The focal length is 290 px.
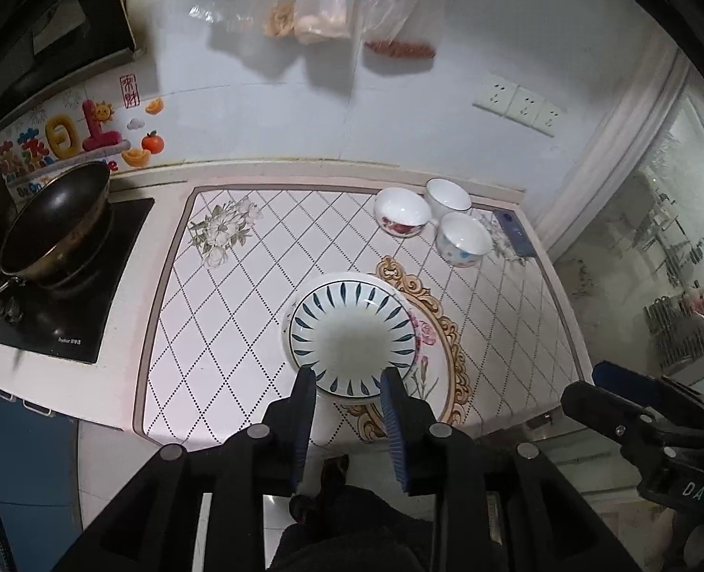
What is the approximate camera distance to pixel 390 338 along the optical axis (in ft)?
1.398

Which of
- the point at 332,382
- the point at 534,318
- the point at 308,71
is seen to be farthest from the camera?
the point at 534,318

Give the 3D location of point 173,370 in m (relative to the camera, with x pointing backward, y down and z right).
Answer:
(-0.362, 0.123, -0.266)

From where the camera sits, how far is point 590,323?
795 millimetres

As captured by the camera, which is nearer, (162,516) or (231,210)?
(162,516)

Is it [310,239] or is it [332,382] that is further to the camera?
[310,239]

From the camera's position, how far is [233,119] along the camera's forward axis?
1.639ft

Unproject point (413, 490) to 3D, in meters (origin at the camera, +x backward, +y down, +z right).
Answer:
(-0.063, 0.055, 0.017)

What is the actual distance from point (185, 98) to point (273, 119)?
19.5cm

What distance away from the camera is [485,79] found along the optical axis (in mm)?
450

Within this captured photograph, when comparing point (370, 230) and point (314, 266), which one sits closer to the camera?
point (314, 266)

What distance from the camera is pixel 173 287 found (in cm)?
43.8

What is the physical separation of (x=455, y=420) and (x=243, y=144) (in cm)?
67.1

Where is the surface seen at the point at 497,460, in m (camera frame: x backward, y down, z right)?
(-0.063, 0.047, 0.041)

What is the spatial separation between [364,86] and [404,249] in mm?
340

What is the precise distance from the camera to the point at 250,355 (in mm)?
400

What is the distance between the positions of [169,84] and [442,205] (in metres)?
0.621

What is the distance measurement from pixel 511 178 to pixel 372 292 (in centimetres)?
57.0

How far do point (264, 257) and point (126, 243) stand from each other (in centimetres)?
31.1

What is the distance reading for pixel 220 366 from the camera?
38.2 centimetres

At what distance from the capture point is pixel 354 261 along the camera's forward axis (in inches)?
20.78

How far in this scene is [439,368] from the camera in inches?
17.24

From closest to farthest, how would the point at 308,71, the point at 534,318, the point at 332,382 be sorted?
1. the point at 332,382
2. the point at 308,71
3. the point at 534,318
